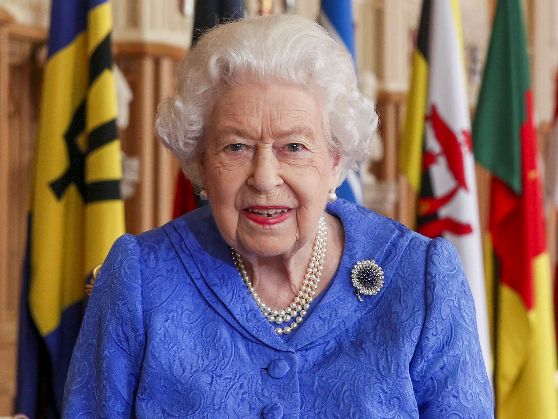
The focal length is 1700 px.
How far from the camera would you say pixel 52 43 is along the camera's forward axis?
4.64 m

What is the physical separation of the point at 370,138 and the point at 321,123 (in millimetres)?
148

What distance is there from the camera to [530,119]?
7199mm

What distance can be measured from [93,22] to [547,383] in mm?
2924

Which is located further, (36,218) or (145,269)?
(36,218)

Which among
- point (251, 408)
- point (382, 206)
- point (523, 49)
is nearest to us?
point (251, 408)

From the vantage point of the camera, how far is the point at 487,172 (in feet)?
23.8

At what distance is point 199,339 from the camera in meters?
2.53

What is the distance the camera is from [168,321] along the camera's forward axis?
2.53 metres

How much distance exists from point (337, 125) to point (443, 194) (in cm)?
405

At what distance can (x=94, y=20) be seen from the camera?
463 cm

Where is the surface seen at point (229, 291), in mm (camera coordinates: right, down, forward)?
(-73, 121, 2552)

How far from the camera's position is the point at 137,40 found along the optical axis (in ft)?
23.6

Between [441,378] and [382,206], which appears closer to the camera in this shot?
[441,378]

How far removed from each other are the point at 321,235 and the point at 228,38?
338 mm

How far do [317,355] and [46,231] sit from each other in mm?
2138

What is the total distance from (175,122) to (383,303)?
16.5 inches

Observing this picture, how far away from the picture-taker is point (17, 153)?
6.89m

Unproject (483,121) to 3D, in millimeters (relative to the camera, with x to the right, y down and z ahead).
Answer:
(875, -375, 7232)

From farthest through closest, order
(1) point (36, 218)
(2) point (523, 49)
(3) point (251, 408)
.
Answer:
(2) point (523, 49) > (1) point (36, 218) > (3) point (251, 408)

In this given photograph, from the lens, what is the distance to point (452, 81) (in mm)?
6719

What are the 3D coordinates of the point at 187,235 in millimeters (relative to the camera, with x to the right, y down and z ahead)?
(-139, 39, 2614)
